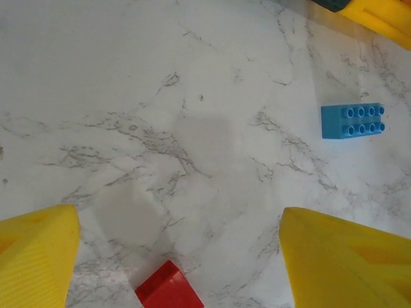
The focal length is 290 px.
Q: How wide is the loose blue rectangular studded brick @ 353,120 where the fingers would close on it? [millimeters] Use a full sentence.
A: The estimated width of the loose blue rectangular studded brick @ 353,120 is 31 millimeters.
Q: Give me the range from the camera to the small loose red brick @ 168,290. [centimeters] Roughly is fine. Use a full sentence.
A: In camera coordinates, the small loose red brick @ 168,290 has a depth of 19 centimeters.
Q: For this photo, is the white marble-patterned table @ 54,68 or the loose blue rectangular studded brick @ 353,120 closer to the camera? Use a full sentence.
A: Between the white marble-patterned table @ 54,68 and the loose blue rectangular studded brick @ 353,120, the one that comes first in depth is the white marble-patterned table.
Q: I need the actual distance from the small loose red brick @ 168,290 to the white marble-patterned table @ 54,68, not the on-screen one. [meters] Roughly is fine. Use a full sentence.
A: The estimated distance from the white marble-patterned table @ 54,68 to the small loose red brick @ 168,290 is 0.16 meters.
